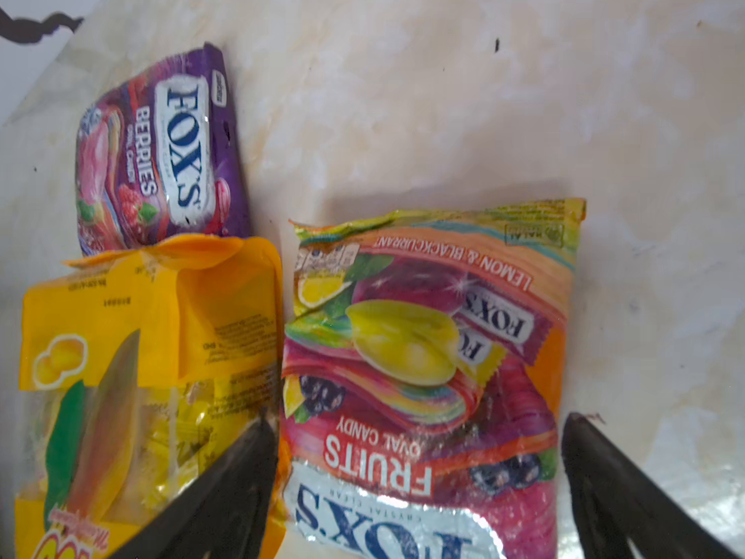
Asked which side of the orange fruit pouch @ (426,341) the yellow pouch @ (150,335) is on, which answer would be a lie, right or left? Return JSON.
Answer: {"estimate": "right"}
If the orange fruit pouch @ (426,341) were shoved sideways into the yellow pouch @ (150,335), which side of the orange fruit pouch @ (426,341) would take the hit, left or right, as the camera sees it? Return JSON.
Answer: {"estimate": "left"}
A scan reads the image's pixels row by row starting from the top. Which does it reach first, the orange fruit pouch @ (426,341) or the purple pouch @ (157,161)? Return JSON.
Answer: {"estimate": "the purple pouch"}
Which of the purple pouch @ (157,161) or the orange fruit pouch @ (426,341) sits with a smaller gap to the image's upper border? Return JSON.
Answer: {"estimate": "the purple pouch"}
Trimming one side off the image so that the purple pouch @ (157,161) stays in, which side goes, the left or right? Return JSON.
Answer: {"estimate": "right"}
